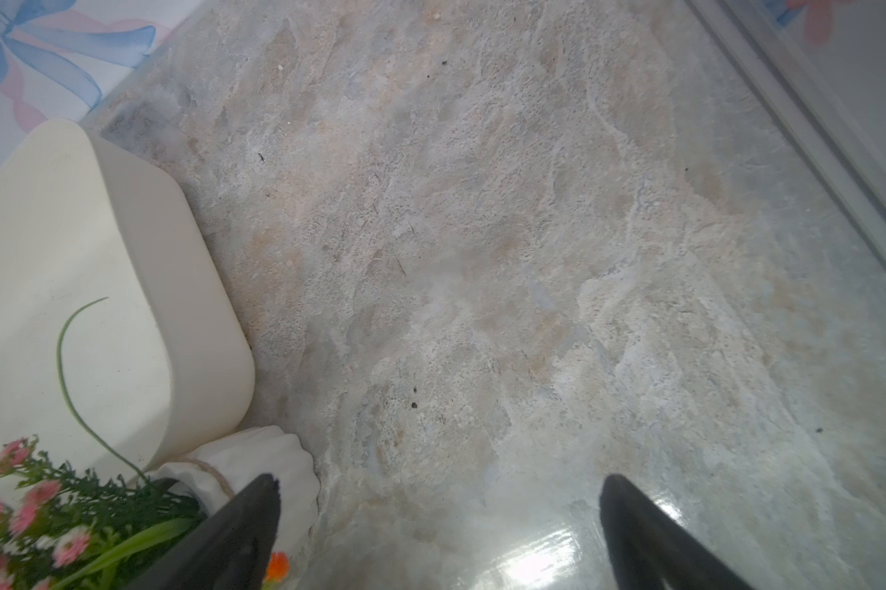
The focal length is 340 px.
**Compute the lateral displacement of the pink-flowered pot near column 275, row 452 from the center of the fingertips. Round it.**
left by 13 cm

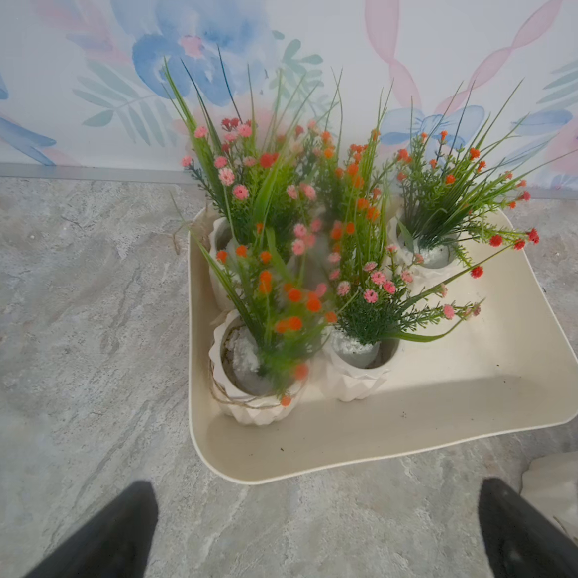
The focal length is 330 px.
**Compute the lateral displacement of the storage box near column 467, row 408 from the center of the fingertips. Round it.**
right by 16 cm

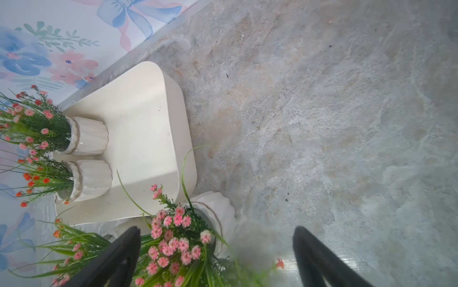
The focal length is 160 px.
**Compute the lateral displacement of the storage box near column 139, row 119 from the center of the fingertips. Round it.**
left by 20 cm

